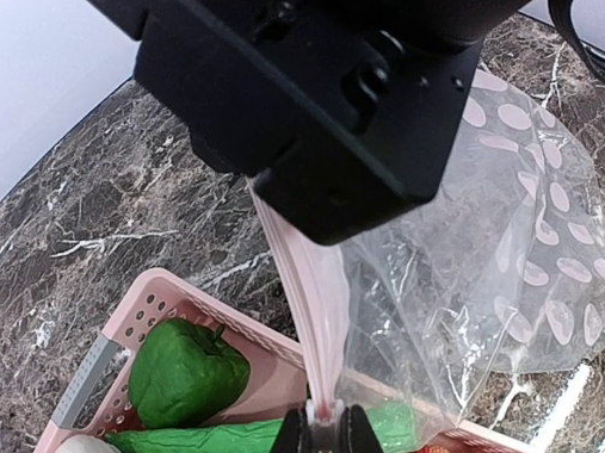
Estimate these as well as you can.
Operator: Hey, which is nearer the camera, the surface at column 538, row 41 or the surface at column 599, row 225?
Robot: surface at column 599, row 225
Operator: Please report the distance between the lens and the surface at column 599, row 360. In cm, please.
Robot: 25.5
Operator: Tell me if the surface at column 35, row 155 is beyond 40 cm from the camera.
Robot: Yes
Operator: Looking at this photo, is the surface at column 121, row 118 or the surface at column 505, row 428 farther from where the picture was taken?
Robot: surface at column 121, row 118
